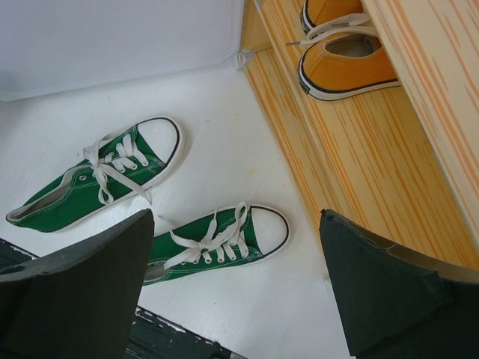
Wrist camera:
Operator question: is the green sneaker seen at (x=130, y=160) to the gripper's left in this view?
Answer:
Yes
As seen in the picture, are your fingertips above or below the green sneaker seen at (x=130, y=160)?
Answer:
Below
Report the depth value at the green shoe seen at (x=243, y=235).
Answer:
0.421 m
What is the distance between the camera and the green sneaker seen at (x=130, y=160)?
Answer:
0.420 m
